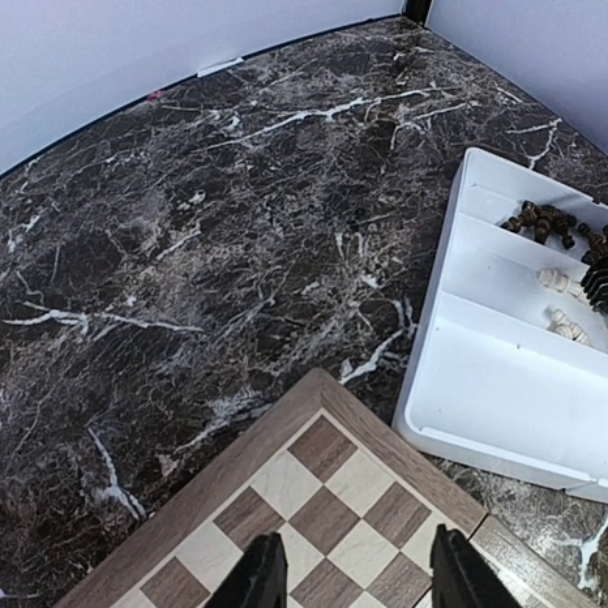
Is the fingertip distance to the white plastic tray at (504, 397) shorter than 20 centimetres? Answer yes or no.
no
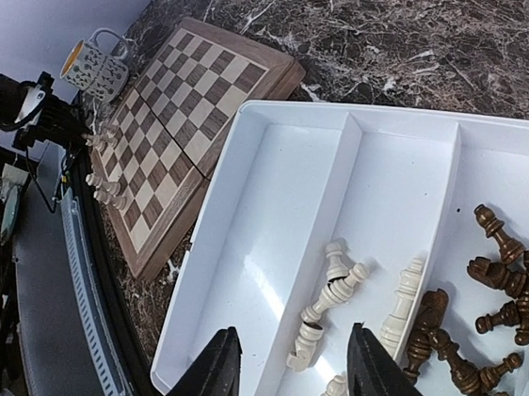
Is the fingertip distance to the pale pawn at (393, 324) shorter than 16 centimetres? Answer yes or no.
yes
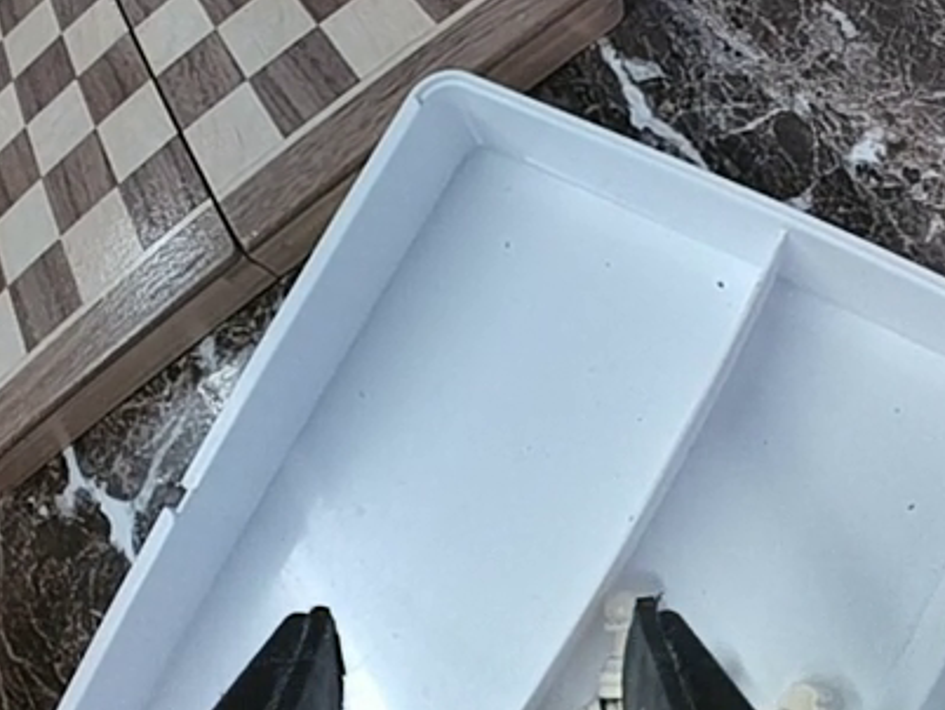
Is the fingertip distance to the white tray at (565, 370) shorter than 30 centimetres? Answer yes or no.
yes
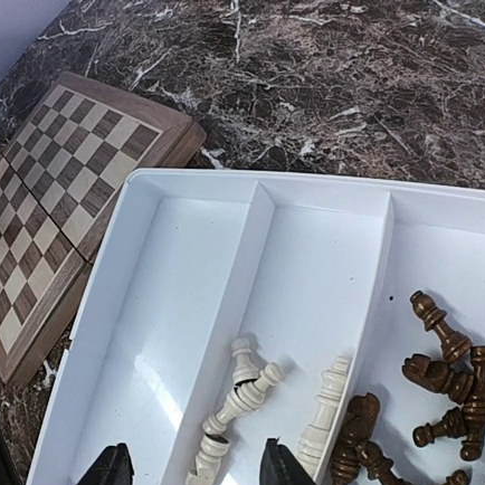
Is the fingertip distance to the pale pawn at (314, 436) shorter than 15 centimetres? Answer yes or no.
yes
